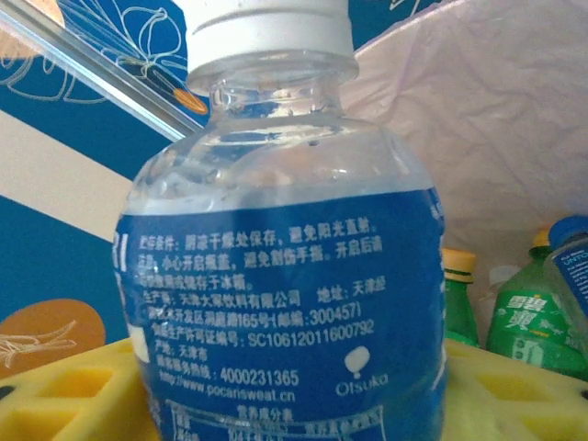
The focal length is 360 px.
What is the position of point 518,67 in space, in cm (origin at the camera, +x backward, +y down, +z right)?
(-16.8, -7.2, 10.6)

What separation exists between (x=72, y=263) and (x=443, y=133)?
0.579 m

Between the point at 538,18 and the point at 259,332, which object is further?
the point at 538,18

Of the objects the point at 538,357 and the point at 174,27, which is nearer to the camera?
the point at 538,357

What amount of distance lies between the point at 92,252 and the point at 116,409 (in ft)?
1.984

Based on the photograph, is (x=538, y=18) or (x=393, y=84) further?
(x=393, y=84)

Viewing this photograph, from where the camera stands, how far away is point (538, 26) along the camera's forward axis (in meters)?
0.145

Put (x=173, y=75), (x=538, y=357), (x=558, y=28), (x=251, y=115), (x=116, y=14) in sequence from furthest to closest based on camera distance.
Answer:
(x=173, y=75) → (x=116, y=14) → (x=538, y=357) → (x=558, y=28) → (x=251, y=115)

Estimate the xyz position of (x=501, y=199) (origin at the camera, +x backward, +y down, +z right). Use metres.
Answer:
(-0.262, -0.015, 0.153)

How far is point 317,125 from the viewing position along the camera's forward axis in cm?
6.9

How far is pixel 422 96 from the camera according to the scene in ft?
0.679

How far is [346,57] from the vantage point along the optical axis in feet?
0.239

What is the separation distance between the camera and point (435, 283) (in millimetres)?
63

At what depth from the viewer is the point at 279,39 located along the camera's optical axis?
6.7 cm

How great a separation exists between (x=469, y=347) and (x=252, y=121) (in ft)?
0.224

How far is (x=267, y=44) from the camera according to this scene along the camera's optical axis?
6.7cm

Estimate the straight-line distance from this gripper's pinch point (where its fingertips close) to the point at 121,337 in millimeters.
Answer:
638

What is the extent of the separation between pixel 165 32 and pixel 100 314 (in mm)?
458

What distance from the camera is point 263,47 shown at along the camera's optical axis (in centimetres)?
6.7

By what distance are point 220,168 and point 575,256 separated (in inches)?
9.36

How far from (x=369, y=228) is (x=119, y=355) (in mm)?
60

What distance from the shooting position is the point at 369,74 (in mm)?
202

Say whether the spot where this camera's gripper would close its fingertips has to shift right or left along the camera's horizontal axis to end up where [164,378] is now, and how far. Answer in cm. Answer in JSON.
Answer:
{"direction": "left", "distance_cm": 2.2}

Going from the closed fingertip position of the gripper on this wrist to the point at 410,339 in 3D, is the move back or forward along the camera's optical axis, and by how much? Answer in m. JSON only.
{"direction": "back", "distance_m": 0.037}

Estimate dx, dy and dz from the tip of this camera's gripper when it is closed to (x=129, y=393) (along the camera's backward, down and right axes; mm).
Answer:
(26, -1, -32)

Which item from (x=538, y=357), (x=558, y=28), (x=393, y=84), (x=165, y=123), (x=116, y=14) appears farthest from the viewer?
(x=165, y=123)

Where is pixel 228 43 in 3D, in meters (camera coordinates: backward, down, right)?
(-0.067, -0.033, -0.012)
